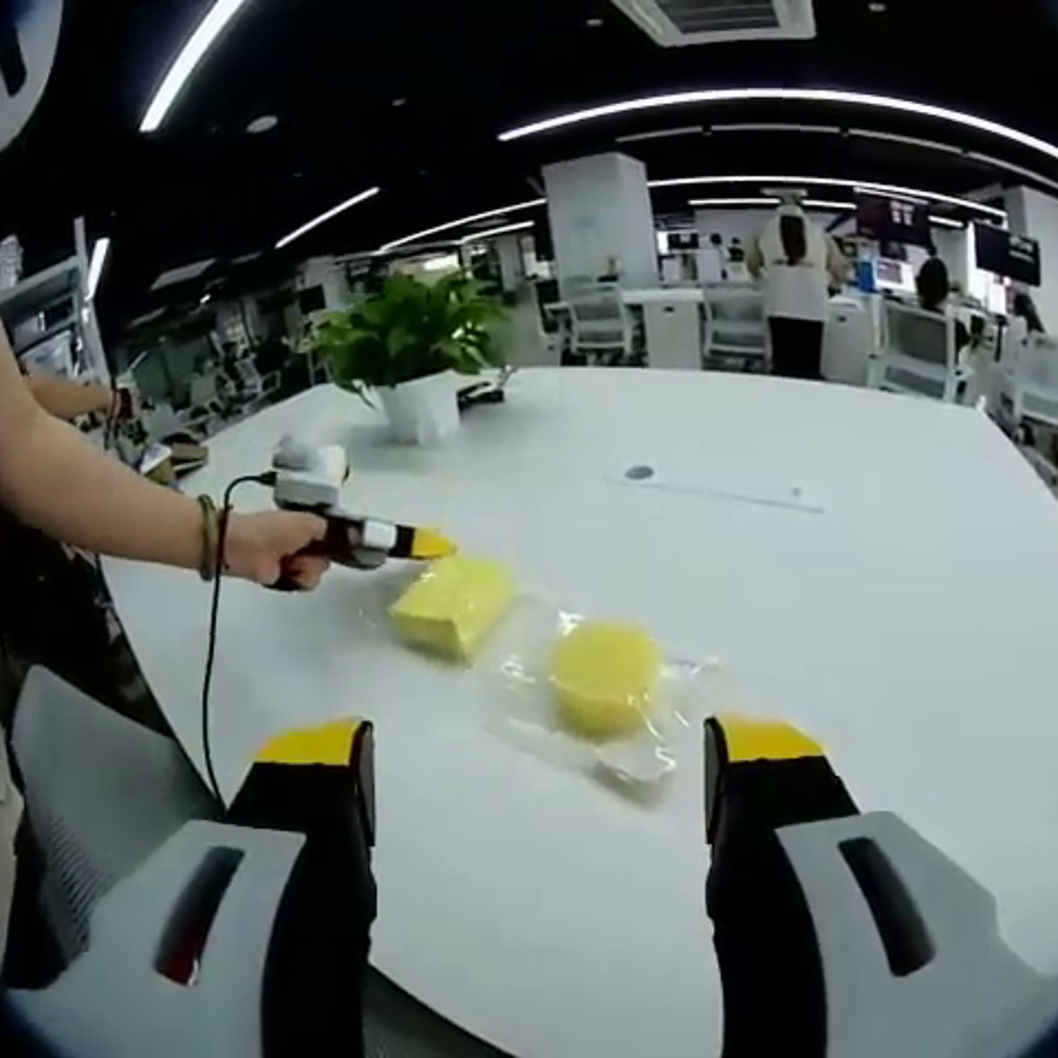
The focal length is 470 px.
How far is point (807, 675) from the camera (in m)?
0.30
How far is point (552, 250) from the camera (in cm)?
539.3
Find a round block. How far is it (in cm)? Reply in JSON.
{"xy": [605, 671], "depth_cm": 29.6}
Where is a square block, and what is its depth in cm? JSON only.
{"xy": [450, 602], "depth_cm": 38.0}
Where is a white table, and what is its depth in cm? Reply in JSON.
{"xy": [867, 571], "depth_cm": 37.3}
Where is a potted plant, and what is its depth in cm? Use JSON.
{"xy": [408, 353], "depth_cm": 75.1}
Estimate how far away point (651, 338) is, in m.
3.08
